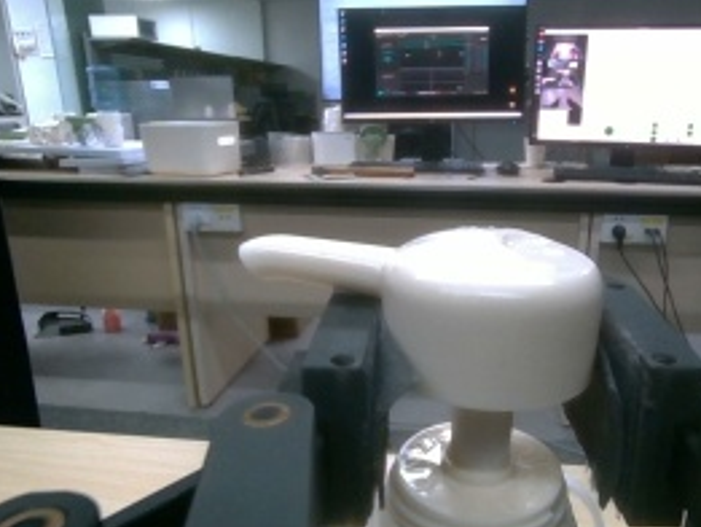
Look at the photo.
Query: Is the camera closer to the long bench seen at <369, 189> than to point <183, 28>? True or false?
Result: True.
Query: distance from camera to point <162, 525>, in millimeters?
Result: 69mm.
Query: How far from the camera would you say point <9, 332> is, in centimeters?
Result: 142.5cm.
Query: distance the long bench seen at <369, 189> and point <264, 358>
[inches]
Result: 47.5in.
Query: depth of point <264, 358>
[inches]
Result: 86.6in.
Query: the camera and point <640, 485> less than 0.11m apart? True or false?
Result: True.
